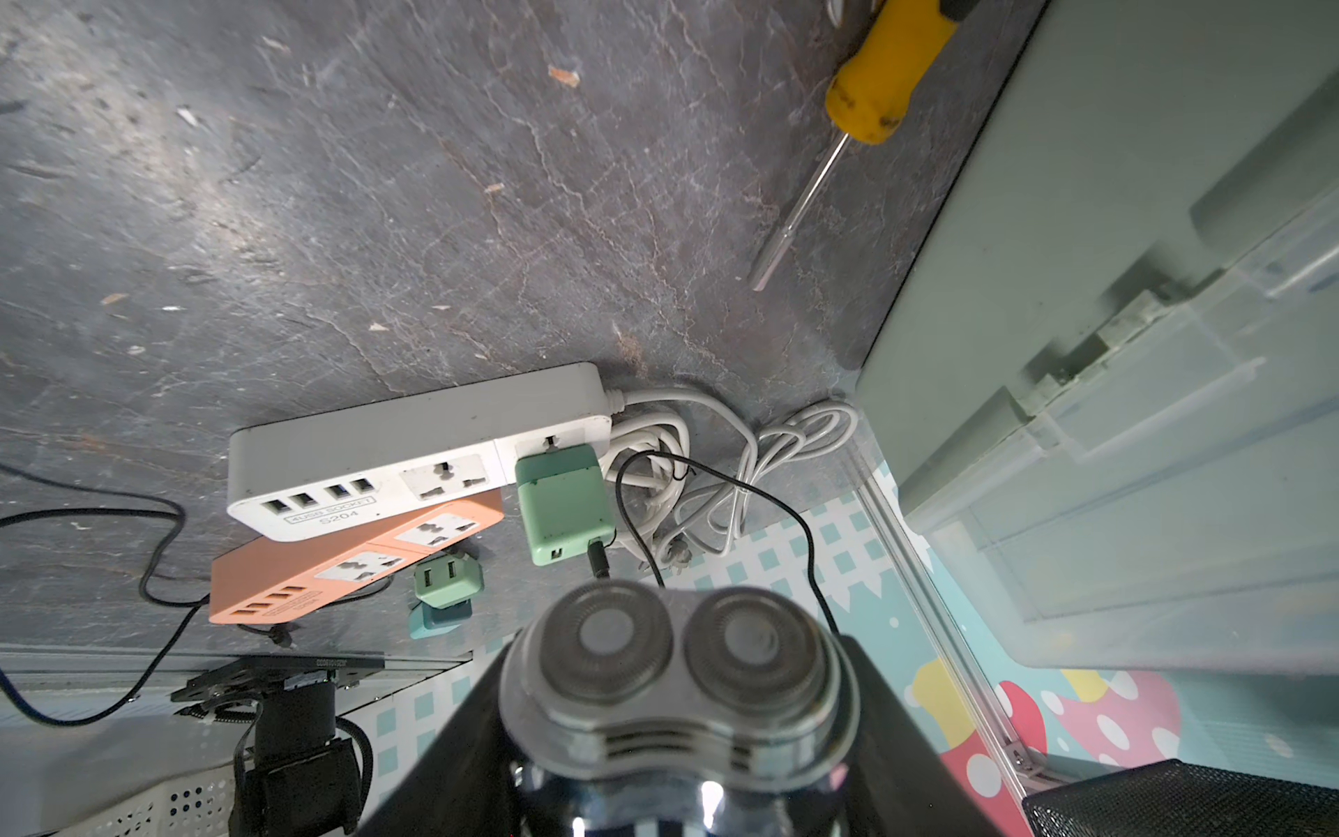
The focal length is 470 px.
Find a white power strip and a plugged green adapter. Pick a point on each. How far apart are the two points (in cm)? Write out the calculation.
White power strip: pixel (328, 472), depth ≈ 19.3 cm
Plugged green adapter: pixel (560, 480), depth ≈ 23.2 cm
Gap in the image plane ≈ 8.7 cm
Depth gap = 23.2 - 19.3 = 3.9 cm
Distance = sqrt(gap in the image plane^2 + depth gap^2) = sqrt(8.7^2 + 3.9^2) = 9.5 cm
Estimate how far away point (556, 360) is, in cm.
23.3
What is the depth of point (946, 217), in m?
0.236
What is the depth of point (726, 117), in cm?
16.1
